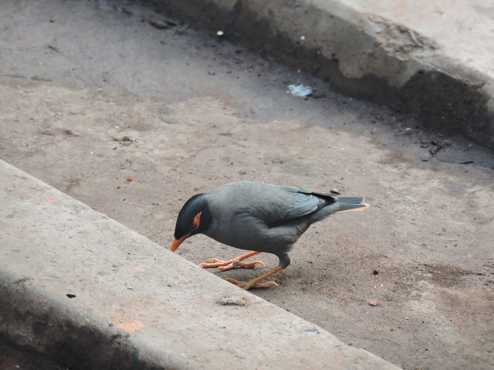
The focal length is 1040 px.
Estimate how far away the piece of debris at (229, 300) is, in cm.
556.6
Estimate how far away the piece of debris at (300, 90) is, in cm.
1282.8
